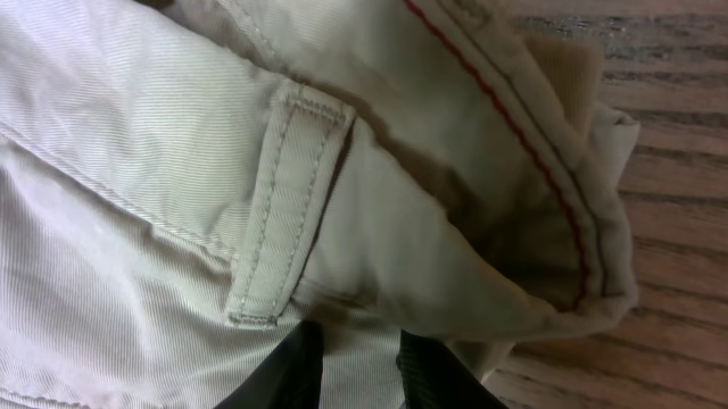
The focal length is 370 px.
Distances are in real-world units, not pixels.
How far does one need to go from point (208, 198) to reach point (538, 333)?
0.282ft

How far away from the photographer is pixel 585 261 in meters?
0.080

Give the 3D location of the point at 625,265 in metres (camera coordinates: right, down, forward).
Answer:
(0.057, 0.013, 0.078)

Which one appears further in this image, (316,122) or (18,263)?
(18,263)

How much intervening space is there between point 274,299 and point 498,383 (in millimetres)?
63

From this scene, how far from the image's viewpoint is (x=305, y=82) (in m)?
0.087

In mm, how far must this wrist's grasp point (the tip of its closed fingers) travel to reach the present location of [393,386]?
16

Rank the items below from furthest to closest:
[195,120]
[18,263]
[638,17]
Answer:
[18,263] > [195,120] > [638,17]

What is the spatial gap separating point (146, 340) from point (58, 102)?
7.3 centimetres

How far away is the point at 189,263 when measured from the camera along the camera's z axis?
0.102 meters

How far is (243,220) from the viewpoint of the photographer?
0.309ft

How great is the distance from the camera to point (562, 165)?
7.5cm

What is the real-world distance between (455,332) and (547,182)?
40 millimetres

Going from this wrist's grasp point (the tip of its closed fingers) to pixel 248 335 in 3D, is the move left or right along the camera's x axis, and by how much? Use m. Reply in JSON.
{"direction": "left", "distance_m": 0.031}

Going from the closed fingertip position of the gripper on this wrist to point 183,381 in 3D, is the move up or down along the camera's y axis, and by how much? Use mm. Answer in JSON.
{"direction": "down", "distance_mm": 19}

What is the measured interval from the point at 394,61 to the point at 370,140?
1.8 centimetres

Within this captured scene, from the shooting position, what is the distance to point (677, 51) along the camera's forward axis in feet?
0.228

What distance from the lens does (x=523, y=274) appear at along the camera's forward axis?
8.7 centimetres

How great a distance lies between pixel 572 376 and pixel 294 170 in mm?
85

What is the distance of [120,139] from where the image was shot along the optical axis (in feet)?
0.325

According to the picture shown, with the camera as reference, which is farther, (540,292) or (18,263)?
(18,263)

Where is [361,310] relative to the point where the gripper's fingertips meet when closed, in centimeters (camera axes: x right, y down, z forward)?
(0.0, -0.8, -0.1)

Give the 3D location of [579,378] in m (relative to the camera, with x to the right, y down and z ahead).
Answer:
(0.054, 0.043, 0.090)

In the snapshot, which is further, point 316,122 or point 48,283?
point 48,283

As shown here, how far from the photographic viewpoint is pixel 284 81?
0.085 meters

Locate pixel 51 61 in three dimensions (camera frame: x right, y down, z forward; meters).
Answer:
(-0.085, -0.039, 0.101)

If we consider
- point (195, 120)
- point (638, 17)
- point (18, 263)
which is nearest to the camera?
point (638, 17)
